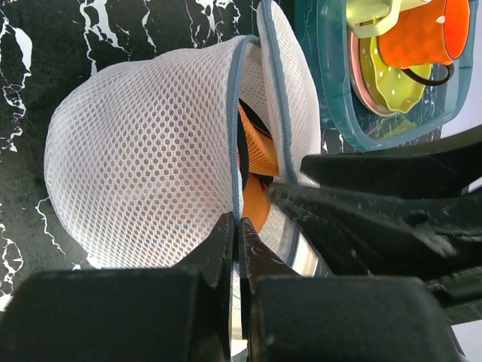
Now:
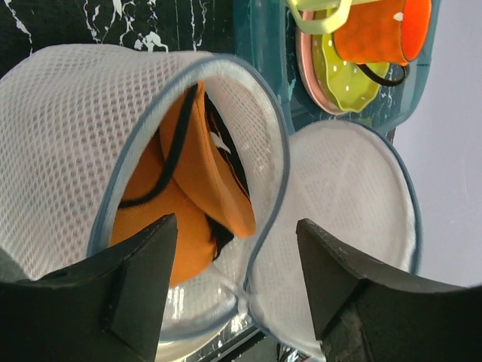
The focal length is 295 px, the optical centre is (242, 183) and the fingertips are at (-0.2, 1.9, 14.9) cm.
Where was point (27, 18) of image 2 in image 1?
[155, 35]
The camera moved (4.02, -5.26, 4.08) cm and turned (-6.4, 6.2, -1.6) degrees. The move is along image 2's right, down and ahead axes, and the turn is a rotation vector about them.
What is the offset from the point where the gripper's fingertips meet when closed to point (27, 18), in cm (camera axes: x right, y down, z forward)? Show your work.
Same point in image 1: (155, 35)
Lens distortion: small
Without the rotation = (155, 35) rotated by (6.4, -6.2, 1.6) degrees = (117, -19)
Disparity in x = 117 - 27 = 90 px
Pixels from centre = 117 - 242 = -125 px
Depth = (focal length · move right - pixels from centre · move ahead) / disparity = (295 · 4.02 - (-125) · 4.08) / 90 = (1185.9 - (-510)) / 90 = 1695.9 / 90 = 18.8 cm
Right of the camera ≈ -13.8 cm
Down from the camera ≈ -10.6 cm
From the fingertips = (right, down, depth) - fingertips = (-13.8, -10.6, 18.8) - (-0.2, 1.9, 14.9) = (-13.6, -12.5, 3.9) cm
Between the fingers? no
